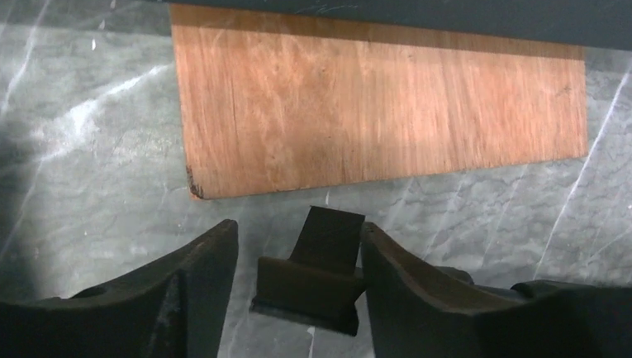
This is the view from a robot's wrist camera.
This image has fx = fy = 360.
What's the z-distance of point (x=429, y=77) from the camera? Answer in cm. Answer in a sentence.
The distance from the camera to point (x=429, y=77) is 17.9 cm.
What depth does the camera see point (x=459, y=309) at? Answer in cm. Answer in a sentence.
The depth at point (x=459, y=309) is 5.9 cm.
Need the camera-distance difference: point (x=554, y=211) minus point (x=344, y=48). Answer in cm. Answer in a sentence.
From the viewpoint, point (x=554, y=211) is farther than point (x=344, y=48) by approximately 5.4 cm.
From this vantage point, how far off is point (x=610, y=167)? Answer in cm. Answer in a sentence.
In camera coordinates, point (x=610, y=167) has a depth of 23.2 cm.
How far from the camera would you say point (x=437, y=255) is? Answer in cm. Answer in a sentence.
From the lens, point (x=437, y=255) is about 19.9 cm away.
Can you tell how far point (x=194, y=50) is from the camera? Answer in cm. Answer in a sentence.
From the look of it, point (x=194, y=50) is 14.8 cm from the camera.
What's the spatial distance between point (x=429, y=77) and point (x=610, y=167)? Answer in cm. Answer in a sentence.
The 3D distance between point (x=429, y=77) and point (x=610, y=167) comes to 15.1 cm.
